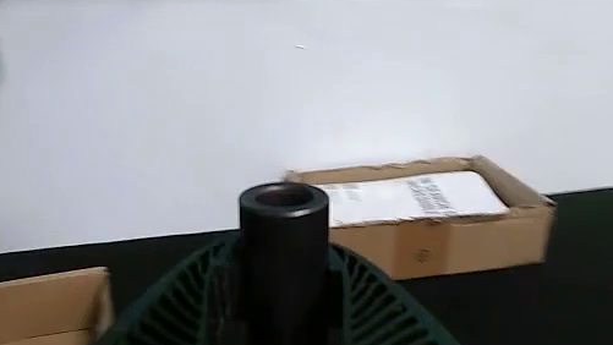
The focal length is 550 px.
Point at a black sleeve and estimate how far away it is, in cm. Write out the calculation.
Pixel: (282, 223)
Edges: (240, 274), (327, 274)
Size in the image = 327 - 240 = 87 px
Physical size: about 1.9 cm
Depth = focal length * physical size / size in the image = 550 * 1.9 / 87 = 12.0 cm
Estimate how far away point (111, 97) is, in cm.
43.0
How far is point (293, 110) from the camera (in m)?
0.467
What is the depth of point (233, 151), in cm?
46.7
